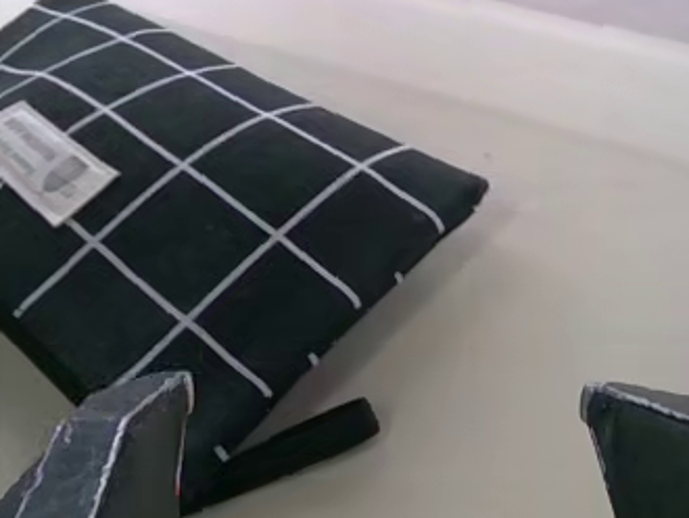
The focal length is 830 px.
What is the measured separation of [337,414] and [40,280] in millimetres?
90

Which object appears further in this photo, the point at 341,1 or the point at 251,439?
the point at 341,1

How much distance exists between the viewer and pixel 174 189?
23.3cm

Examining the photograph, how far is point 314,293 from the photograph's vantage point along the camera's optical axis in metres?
0.209

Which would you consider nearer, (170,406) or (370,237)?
(170,406)

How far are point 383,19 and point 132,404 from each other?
245 millimetres

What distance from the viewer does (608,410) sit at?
9.5cm

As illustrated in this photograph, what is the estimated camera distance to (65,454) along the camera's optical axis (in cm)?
7.1

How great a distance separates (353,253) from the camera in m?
0.215

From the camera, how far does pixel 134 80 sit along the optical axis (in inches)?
10.60

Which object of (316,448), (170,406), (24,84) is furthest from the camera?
(24,84)

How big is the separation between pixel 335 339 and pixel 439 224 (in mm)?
43

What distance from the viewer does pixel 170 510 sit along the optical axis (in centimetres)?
7.9

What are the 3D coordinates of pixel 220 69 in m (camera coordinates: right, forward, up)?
(-0.041, 0.273, 0.062)

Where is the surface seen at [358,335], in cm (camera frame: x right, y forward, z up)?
(0.3, 21.8, -2.0)

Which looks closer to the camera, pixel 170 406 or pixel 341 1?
pixel 170 406

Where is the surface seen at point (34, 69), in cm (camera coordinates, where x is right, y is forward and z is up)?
(-10.7, 28.4, 6.5)

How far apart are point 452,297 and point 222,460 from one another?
2.91 inches

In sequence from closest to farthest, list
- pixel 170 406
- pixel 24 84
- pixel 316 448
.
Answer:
pixel 170 406, pixel 316 448, pixel 24 84

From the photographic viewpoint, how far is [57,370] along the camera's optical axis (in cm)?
20.9

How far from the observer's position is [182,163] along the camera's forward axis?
23.8 cm

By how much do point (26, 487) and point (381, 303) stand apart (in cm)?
15.9

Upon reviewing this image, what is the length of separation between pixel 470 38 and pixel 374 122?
5.0 centimetres
